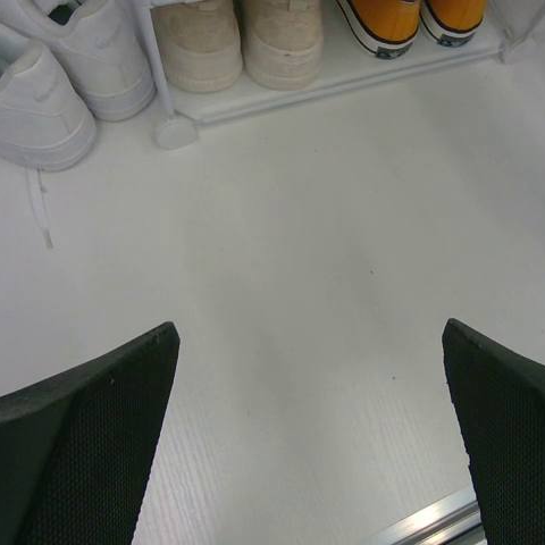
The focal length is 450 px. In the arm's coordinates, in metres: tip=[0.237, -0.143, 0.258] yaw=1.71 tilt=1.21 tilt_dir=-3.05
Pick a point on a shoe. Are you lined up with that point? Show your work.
Shoe: at (284, 28)
Where the gripper would land if it went straight down: (269, 389)
Error right in the picture ~ -0.001 m
Error up in the picture ~ 0.308 m
Picture right, in the arm's axes = (cos(yaw), sin(yaw)) = (cos(1.71), sin(1.71)) = (-0.139, 0.990)
Picture up, in the arm's axes = (-sin(yaw), cos(yaw)) = (-0.990, -0.139)
Move = error right * picture right + error up * picture up = -0.001 * (-0.139, 0.990) + 0.308 * (-0.990, -0.139) = (-0.305, -0.044) m
Target = tip + move = (0.237, -0.143) + (-0.305, -0.044) = (-0.068, -0.187) m
Distance to move = sqrt((-0.305)**2 + (-0.044)**2) = 0.308 m
Lined up (within 0.02 m)? 0.308 >= 0.02, so no
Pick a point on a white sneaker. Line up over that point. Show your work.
White sneaker: at (11, 102)
Where the gripper would land if it went straight down: (269, 389)
Error right in the picture ~ -0.205 m
Error up in the picture ~ 0.199 m
Picture right, in the arm's axes = (cos(yaw), sin(yaw)) = (cos(1.71), sin(1.71)) = (-0.139, 0.990)
Picture up, in the arm's axes = (-sin(yaw), cos(yaw)) = (-0.990, -0.139)
Move = error right * picture right + error up * picture up = -0.205 * (-0.139, 0.990) + 0.199 * (-0.990, -0.139) = (-0.169, -0.231) m
Target = tip + move = (0.237, -0.143) + (-0.169, -0.231) = (0.068, -0.374) m
Distance to move = sqrt((-0.169)**2 + (-0.231)**2) = 0.286 m
Already lined up (within 0.02 m)? 0.286 >= 0.02, so no
